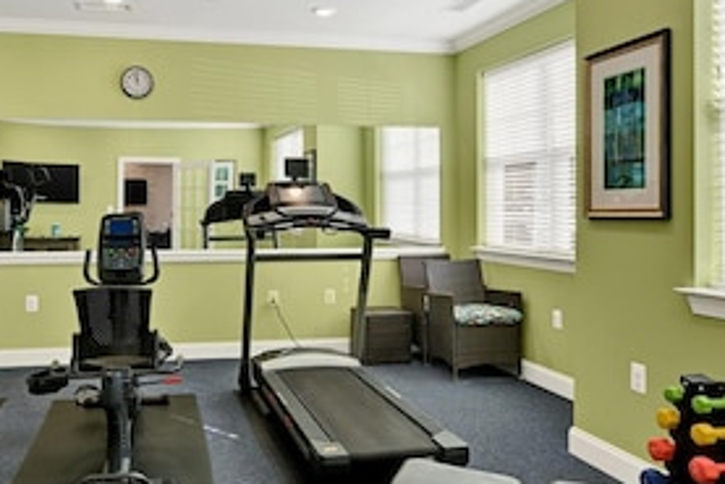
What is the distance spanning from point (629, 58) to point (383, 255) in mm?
3101

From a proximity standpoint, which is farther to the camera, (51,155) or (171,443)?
(51,155)

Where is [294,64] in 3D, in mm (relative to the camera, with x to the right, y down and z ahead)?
(-602, -1486, 5630)

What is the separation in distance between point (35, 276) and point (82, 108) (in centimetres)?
135

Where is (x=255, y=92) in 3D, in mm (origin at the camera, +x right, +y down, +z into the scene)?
(-913, -1230, 5520)

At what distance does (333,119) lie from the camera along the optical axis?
19.0ft

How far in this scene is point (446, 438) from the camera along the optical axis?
3.29 meters

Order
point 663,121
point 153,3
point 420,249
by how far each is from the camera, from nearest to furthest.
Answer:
point 663,121, point 153,3, point 420,249

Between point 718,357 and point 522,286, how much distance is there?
244 centimetres

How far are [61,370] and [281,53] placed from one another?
10.9 feet

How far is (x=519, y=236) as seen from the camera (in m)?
5.42

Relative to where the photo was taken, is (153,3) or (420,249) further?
(420,249)

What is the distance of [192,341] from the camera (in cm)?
549

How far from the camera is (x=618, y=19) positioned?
3287mm

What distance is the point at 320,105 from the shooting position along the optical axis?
5.74 m

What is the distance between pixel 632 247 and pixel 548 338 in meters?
1.81

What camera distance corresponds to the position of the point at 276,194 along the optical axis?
13.3ft

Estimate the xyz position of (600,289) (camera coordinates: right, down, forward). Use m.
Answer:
(1.10, 0.22, 3.49)

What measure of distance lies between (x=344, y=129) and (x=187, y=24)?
1566 millimetres

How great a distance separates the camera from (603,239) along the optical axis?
3.47 metres

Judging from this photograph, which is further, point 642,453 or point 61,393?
point 61,393

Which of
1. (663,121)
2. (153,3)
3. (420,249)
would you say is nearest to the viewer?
(663,121)

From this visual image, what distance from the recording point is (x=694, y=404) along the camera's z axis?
245cm
